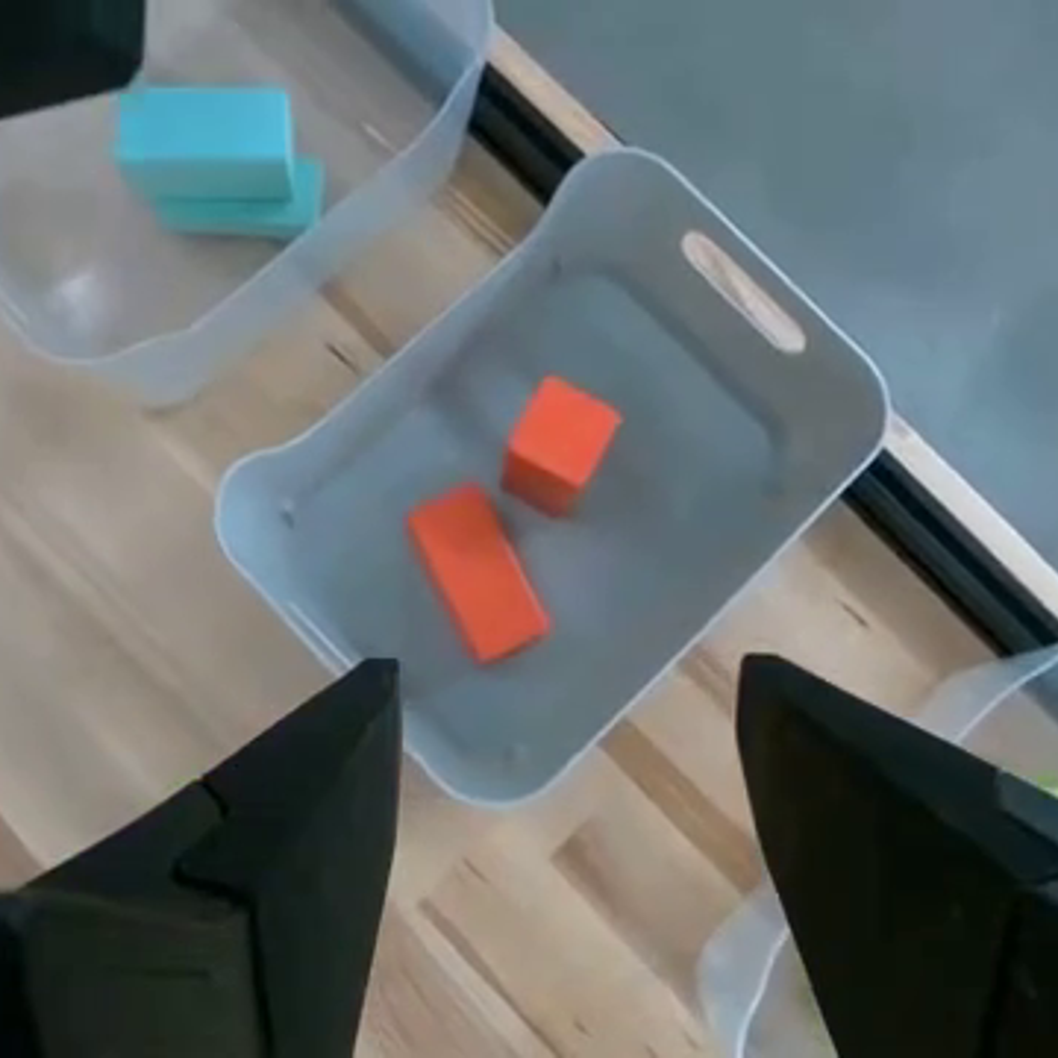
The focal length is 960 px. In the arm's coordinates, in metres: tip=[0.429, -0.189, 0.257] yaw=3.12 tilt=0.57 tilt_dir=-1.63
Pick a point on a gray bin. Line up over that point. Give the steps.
Gray bin: pixel (797, 398)
Going straight down, the gripper lands at: (502, 721)
Error right in the image ~ 0.111 m
Error up in the image ~ 0.120 m
Image right, in the arm's axes = (cos(yaw), sin(yaw)) = (cos(3.12), sin(3.12)) = (-1.000, 0.022)
Image up, in the arm's axes = (-sin(yaw), cos(yaw)) = (-0.022, -1.000)
Move = error right * image right + error up * image up = 0.111 * (-1.000, 0.022) + 0.120 * (-0.022, -1.000) = (-0.114, -0.118) m
Goal = tip + move = (0.429, -0.189) + (-0.114, -0.118) = (0.315, -0.307) m
Length of the move = sqrt((-0.114)**2 + (-0.118)**2) = 0.164 m
Lined up already (within 0.02 m)? 0.164 >= 0.02, so no
